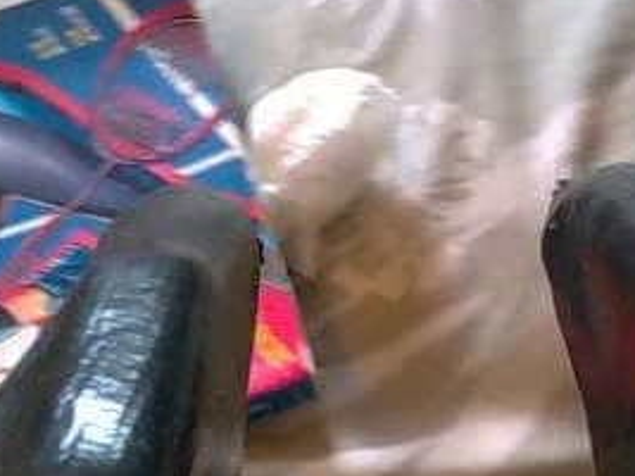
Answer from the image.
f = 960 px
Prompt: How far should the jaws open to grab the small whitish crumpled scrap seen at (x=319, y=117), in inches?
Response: Roughly 1.4 inches

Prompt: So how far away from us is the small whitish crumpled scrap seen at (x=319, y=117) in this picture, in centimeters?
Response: Roughly 25.3 centimeters

